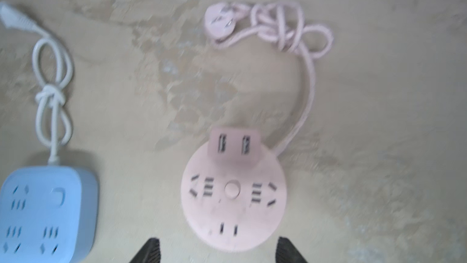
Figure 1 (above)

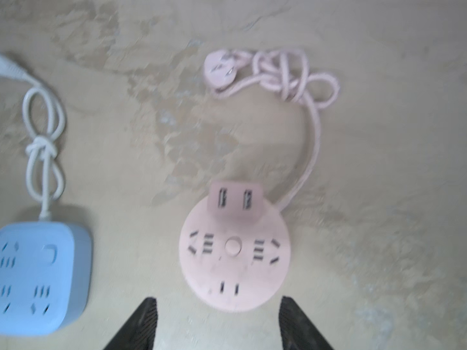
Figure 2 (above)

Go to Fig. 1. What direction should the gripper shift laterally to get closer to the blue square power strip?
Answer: left
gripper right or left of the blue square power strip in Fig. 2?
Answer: right
